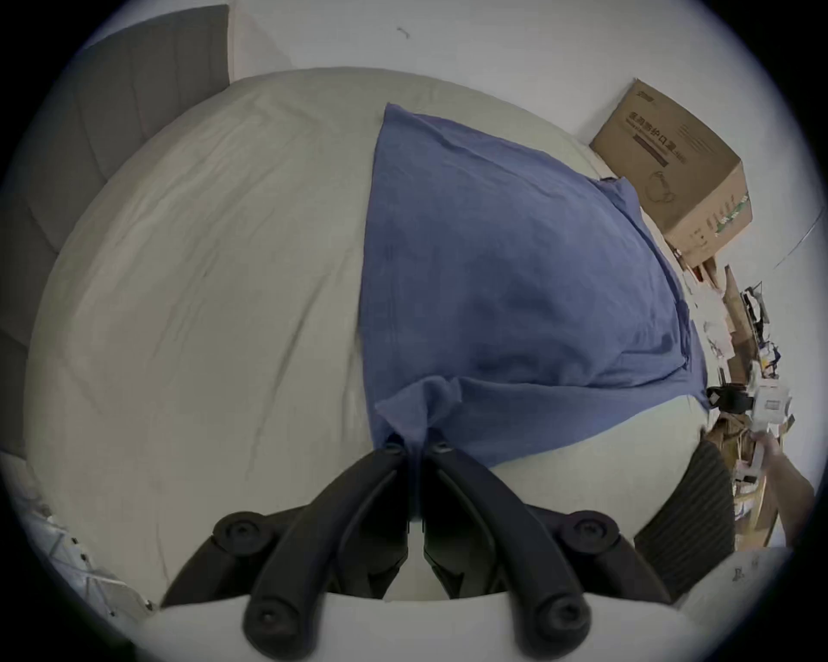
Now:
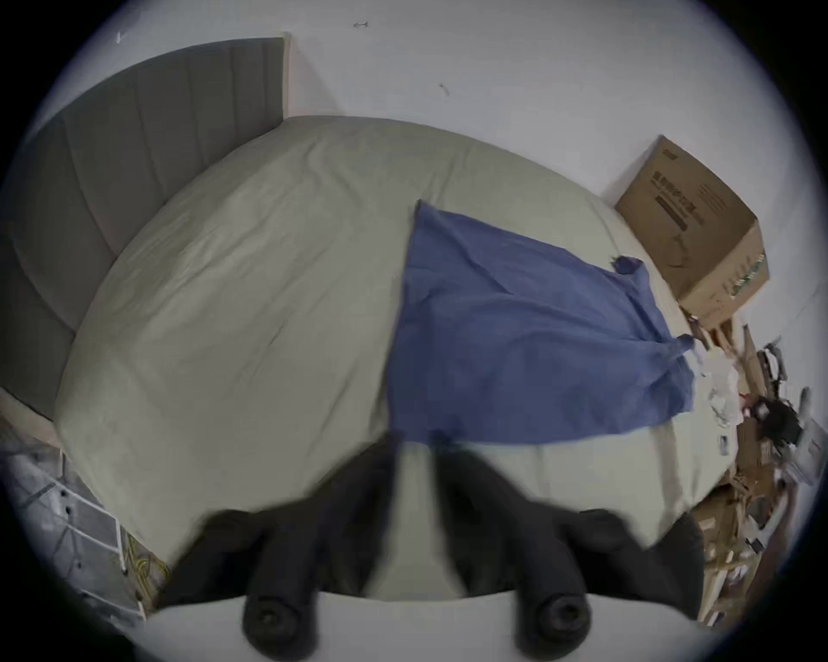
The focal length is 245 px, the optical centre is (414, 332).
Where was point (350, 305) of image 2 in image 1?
[308, 214]
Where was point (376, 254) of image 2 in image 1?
[338, 163]
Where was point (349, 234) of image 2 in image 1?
[303, 149]
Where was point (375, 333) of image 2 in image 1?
[345, 242]
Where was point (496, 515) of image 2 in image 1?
on the gripper
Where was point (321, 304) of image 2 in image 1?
[268, 220]
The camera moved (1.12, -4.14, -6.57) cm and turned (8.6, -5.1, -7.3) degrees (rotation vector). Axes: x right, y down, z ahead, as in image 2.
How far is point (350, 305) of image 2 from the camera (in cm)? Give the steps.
In image 1: (308, 214)
Lens distortion: too large to triangulate
Depth ≈ 23.4 cm
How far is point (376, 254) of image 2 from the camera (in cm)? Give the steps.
In image 1: (338, 163)
Lens distortion: too large to triangulate
Depth ≈ 27.5 cm
